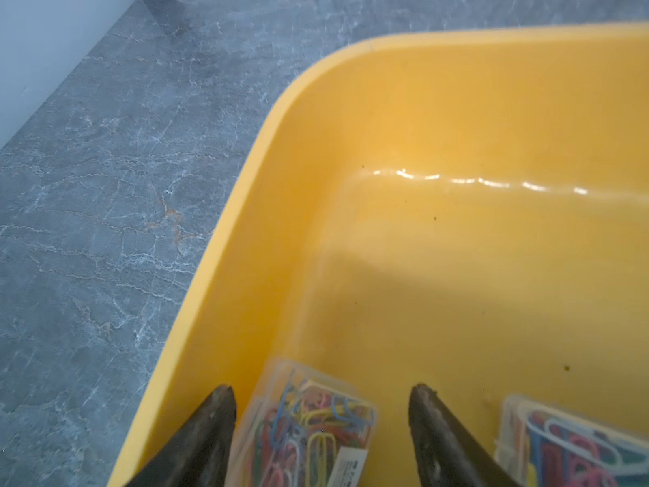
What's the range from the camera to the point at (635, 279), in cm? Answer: 12.3 cm.
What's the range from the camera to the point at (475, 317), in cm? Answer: 13.2 cm.
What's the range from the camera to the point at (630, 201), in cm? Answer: 13.3 cm.
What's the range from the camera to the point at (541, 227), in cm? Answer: 13.9 cm.
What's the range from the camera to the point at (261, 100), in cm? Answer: 23.2 cm.
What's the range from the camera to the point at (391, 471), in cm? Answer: 11.8 cm.
